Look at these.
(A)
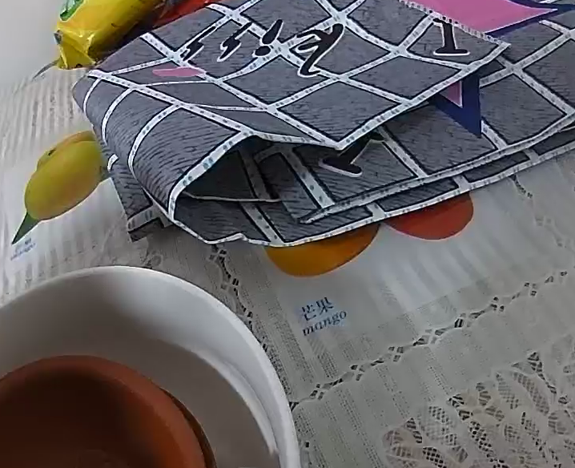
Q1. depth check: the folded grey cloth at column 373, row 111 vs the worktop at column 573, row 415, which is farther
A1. The folded grey cloth.

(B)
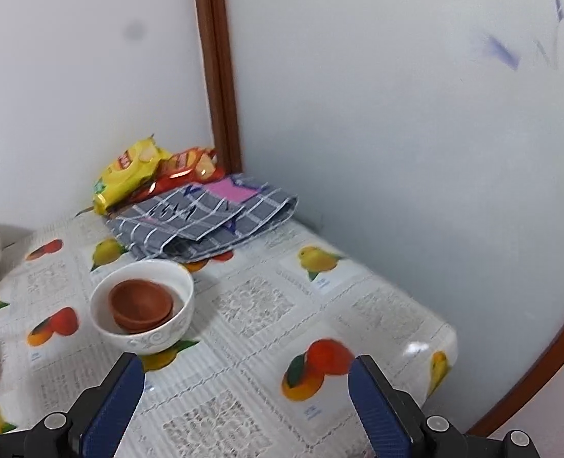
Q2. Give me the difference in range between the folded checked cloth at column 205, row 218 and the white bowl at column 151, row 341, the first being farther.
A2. 225 millimetres.

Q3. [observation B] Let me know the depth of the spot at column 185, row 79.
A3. 696 millimetres.

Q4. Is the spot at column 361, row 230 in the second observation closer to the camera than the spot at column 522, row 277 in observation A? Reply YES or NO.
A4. NO.

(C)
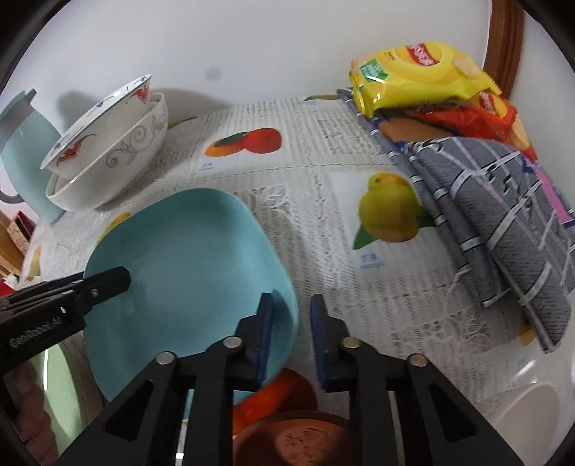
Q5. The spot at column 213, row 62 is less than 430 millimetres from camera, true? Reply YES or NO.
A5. YES.

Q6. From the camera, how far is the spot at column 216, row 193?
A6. 137 millimetres.

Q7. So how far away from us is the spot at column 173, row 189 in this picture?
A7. 186 millimetres.

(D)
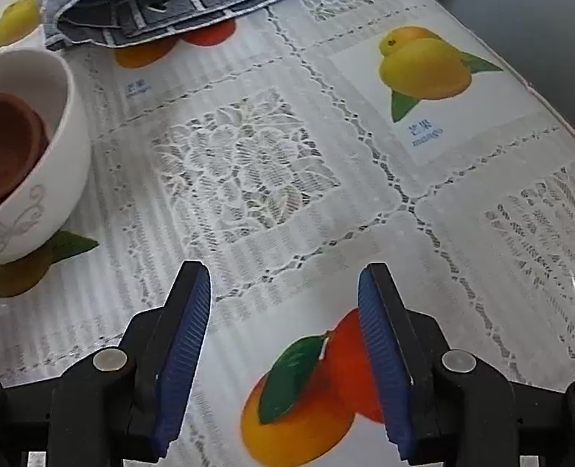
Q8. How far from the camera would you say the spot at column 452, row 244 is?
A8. 185 millimetres.

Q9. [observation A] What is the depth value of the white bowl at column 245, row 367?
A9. 109 millimetres.

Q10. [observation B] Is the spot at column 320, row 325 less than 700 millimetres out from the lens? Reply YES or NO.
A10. YES.

